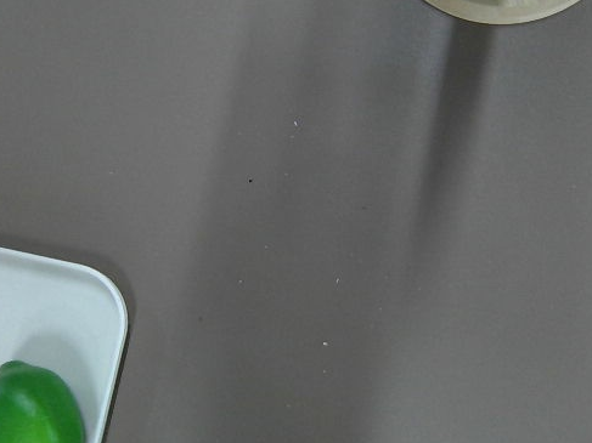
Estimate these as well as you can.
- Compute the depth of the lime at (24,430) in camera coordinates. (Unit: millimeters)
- 298 mm
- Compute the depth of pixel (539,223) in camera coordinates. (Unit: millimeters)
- 313 mm
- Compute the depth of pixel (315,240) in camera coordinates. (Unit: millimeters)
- 331 mm
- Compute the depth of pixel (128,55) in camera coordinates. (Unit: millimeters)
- 357 mm
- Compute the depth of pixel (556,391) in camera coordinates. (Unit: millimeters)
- 304 mm
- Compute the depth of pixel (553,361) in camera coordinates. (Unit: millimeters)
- 306 mm
